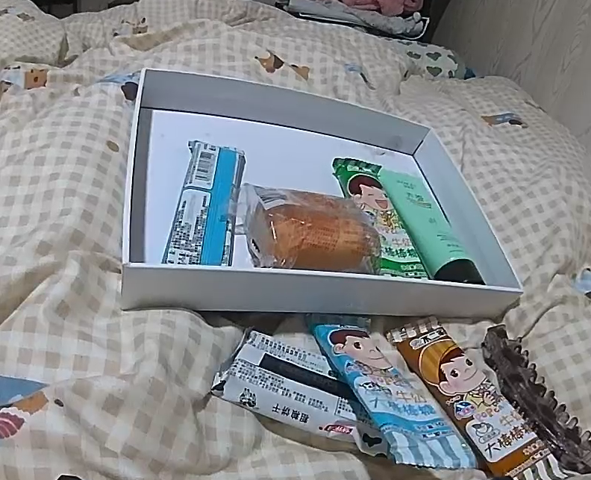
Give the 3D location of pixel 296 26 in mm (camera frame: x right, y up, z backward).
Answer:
(4, 353, -694)

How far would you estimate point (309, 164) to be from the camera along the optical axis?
0.367 meters

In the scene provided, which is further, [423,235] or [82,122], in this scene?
[423,235]

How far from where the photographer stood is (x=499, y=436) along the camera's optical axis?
0.217 m

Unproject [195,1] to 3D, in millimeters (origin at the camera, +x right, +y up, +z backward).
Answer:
(-175, 455, -762)

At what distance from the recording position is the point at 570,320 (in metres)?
0.282

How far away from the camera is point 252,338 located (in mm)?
246

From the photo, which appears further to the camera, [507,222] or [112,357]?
[507,222]

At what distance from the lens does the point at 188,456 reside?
0.176 metres

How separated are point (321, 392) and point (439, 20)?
5.218ft

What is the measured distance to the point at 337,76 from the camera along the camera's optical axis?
1.564ft

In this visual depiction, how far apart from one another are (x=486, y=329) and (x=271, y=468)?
18.5 centimetres

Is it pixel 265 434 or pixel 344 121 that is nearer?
pixel 265 434

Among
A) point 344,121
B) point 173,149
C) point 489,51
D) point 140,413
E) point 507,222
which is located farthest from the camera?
point 489,51

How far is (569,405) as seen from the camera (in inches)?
9.63

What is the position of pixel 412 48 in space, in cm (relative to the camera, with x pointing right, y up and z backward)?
(30.4, 52.4, -112.8)

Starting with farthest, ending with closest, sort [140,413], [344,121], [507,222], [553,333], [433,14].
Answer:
[433,14]
[344,121]
[507,222]
[553,333]
[140,413]

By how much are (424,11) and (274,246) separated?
1379mm

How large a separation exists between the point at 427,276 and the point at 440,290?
0.080 feet

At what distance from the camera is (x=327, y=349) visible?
0.242m

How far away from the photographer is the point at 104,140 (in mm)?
291

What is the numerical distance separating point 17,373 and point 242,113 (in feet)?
0.899

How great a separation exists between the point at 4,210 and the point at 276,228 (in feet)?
0.542
